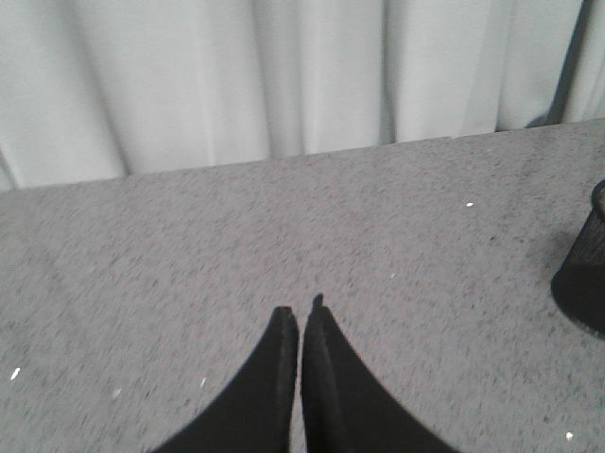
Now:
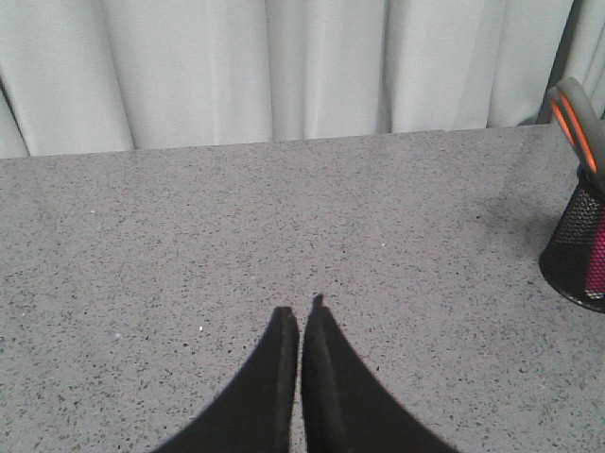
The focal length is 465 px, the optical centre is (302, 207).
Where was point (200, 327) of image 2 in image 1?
[202, 385]
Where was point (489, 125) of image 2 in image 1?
[498, 129]
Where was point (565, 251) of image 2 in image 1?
[588, 281]
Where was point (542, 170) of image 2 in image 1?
[556, 179]
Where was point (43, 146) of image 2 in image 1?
[30, 178]
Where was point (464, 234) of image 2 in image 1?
[478, 259]
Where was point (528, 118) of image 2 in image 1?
[539, 117]
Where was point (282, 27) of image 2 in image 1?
[276, 40]
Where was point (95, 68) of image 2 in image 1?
[80, 94]
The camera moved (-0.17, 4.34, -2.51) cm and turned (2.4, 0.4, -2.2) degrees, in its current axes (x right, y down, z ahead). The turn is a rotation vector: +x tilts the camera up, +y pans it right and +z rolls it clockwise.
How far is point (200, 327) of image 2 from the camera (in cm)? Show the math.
In image 1: (202, 385)
Lens distortion: small
Corrected for the turn = (202, 385) rotated by (-2.4, -0.4, 2.2) degrees = (190, 404)
Disparity in y = 404 - 327 = 77 px
Pixels from centre = 404 - 207 = 197 px
Depth = (focal length * move down - pixels from centre * move ahead) / disparity = (465 * 4.34 - 197 * (-2.51)) / 77 = (2018.1 - (-494.47)) / 77 = 2512.57 / 77 = 32.6 cm
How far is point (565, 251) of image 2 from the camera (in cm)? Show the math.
In image 1: (588, 281)
Lens distortion: small
Corrected for the turn = (588, 281) rotated by (-2.4, -0.4, 2.2) degrees = (582, 312)
Disparity in y = 312 - 251 = 61 px
Pixels from centre = 312 - 207 = 105 px
Depth = (focal length * move down - pixels from centre * move ahead) / disparity = (465 * 4.34 - 105 * (-2.51)) / 61 = (2018.1 - (-263.55)) / 61 = 2281.65 / 61 = 37.4 cm
